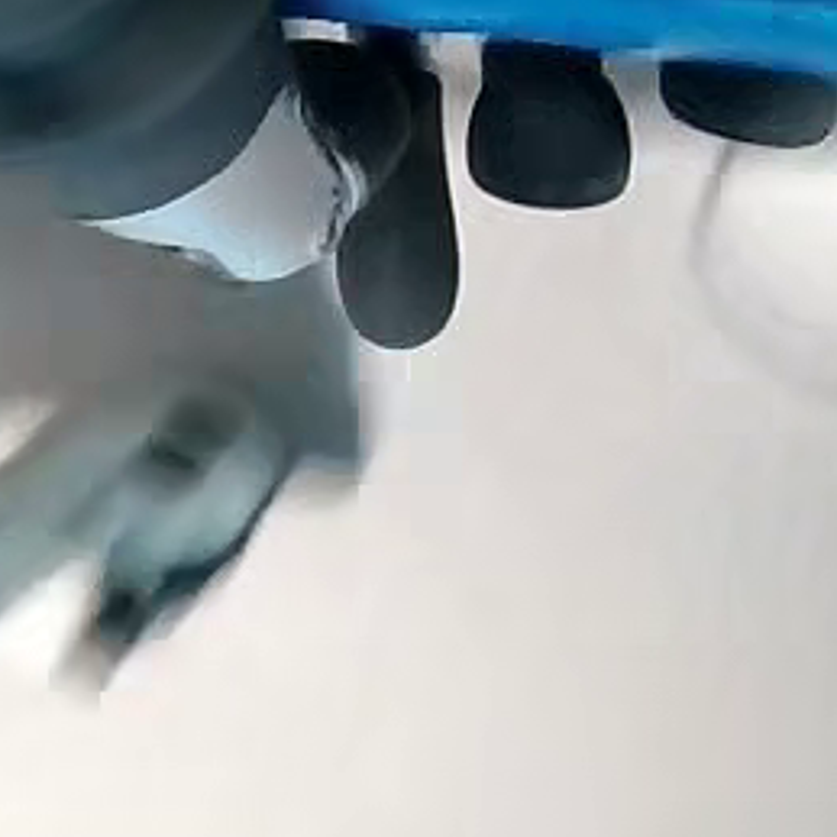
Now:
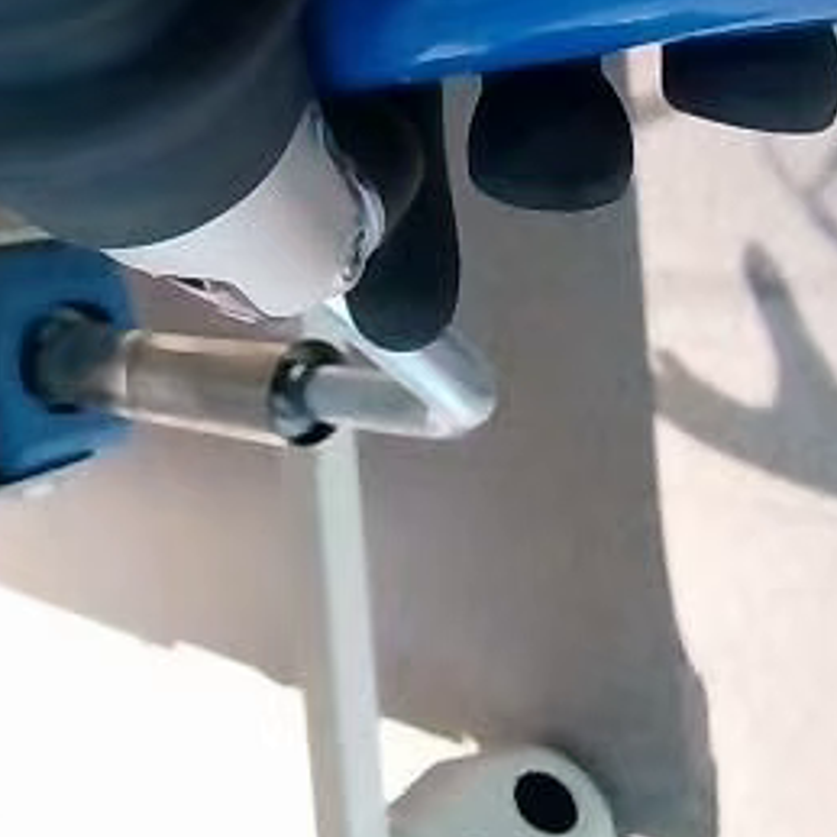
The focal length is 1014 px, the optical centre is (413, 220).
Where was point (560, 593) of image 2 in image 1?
hidden
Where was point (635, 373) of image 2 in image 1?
out of view
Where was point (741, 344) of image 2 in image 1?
out of view
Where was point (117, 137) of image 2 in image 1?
on the gripper
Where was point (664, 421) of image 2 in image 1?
out of view
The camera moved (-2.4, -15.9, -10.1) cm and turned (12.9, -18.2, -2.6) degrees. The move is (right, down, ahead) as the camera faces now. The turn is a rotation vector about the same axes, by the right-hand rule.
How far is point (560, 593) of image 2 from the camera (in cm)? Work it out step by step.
In image 1: hidden, so can't triangulate
Estimated depth ≈ 65.5 cm
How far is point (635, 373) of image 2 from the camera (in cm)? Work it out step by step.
In image 1: out of view, so can't triangulate
Estimated depth ≈ 60.5 cm
